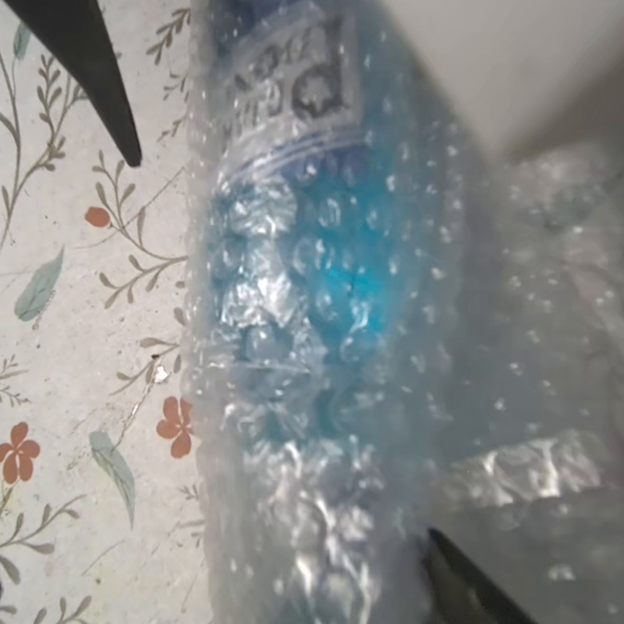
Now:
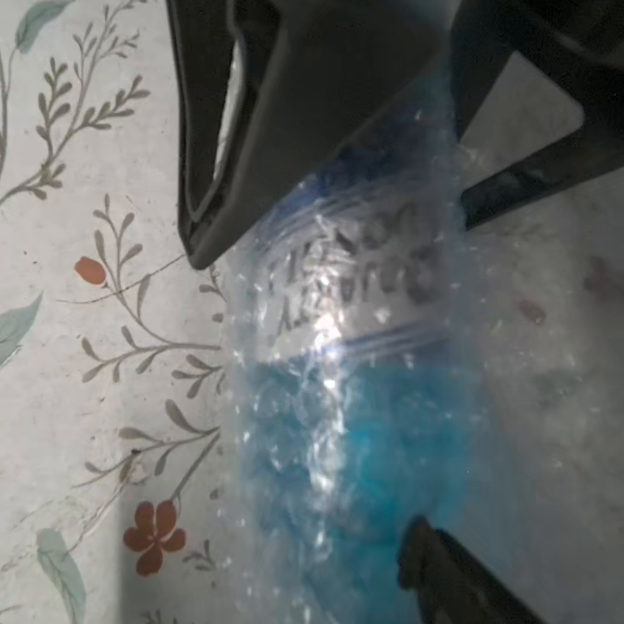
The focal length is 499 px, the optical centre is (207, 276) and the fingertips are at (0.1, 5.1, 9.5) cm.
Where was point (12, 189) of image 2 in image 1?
[30, 169]
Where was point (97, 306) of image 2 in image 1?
[106, 244]
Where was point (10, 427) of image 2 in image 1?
[57, 356]
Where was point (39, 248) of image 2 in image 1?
[56, 210]
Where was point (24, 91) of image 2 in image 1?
[26, 90]
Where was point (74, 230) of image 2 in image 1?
[79, 188]
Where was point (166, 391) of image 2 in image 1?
[173, 300]
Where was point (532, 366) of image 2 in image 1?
[547, 189]
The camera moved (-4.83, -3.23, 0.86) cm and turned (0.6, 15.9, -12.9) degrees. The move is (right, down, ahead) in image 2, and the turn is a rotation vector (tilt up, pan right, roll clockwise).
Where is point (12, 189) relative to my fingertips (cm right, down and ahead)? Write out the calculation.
In image 1: (30, 169)
Lens distortion: small
With the camera's turn undone = (30, 169) rotated by (-0.6, -15.9, 12.9) degrees = (-111, 100)
Parallax in x = -111 - 12 = -123 px
Pixels from centre = -111 - 207 = -318 px
Depth = (focal length * move right - pixels from centre * move ahead) / parallax = (499 * (-4.83) - (-318) * 0.86) / (-123) = (-2410.17 - (-273.48)) / (-123) = -2136.69 / (-123) = 17.4 cm
Right of the camera ≈ -6.8 cm
Down from the camera ≈ -2.8 cm
From the fingertips = (right, down, depth) - fingertips = (-6.8, -2.8, 17.4) - (0.1, 5.1, 9.5) = (-6.9, -7.9, 7.9) cm
If I closed now, would that point be between the fingertips? no
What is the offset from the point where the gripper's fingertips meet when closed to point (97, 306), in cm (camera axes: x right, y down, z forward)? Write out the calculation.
In image 1: (106, 244)
Lens distortion: small
With the camera's turn undone = (106, 244) rotated by (-0.6, -15.9, 12.9) degrees = (-39, 206)
Parallax in x = -39 - 97 = -136 px
Pixels from centre = -39 - 207 = -246 px
Depth = (focal length * move right - pixels from centre * move ahead) / parallax = (499 * (-4.83) - (-246) * 0.86) / (-136) = (-2410.17 - (-211.56)) / (-136) = -2198.61 / (-136) = 16.2 cm
Right of the camera = (x - centre x) * depth / focal length = (97 - 207) * 16.2 / 499 = -3.6 cm
Down from the camera = (y - centre y) * depth / focal length = (306 - 276) * 16.2 / 499 = 1.0 cm
From the fingertips = (right, down, depth) - fingertips = (-3.6, 1.0, 16.2) - (0.1, 5.1, 9.5) = (-3.7, -4.1, 6.7) cm
If I closed now, would that point be between the fingertips? no
